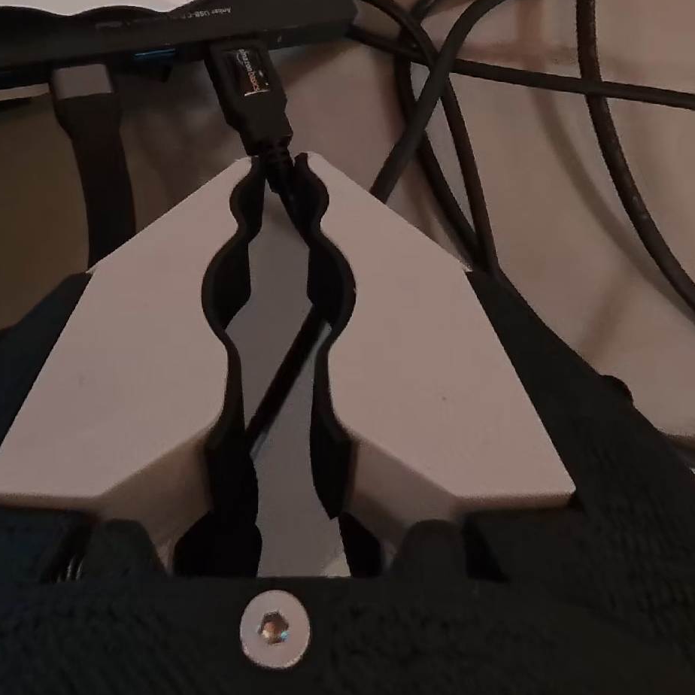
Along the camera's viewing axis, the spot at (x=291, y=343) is 17.8 cm out.
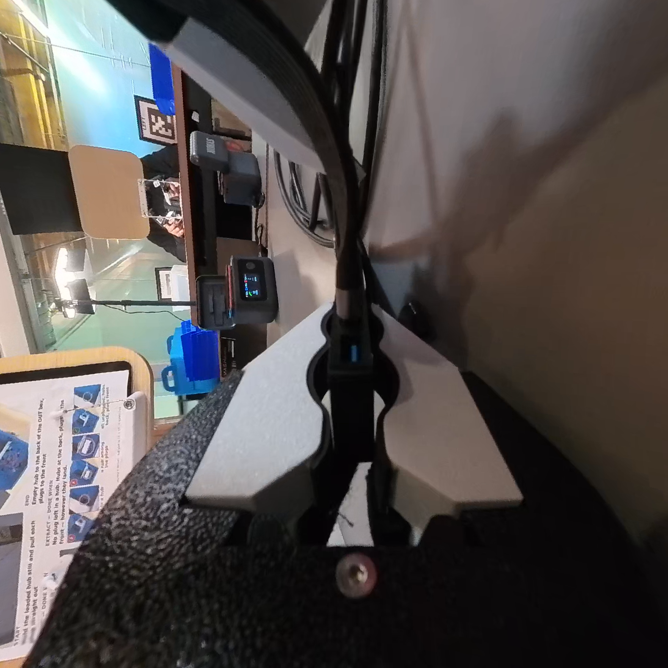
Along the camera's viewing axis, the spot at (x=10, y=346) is 340.2 cm out.
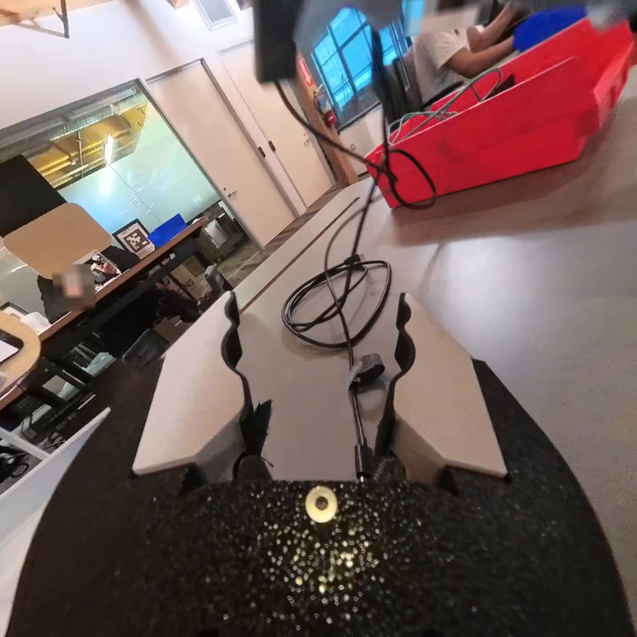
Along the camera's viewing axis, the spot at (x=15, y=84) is 254.7 cm out.
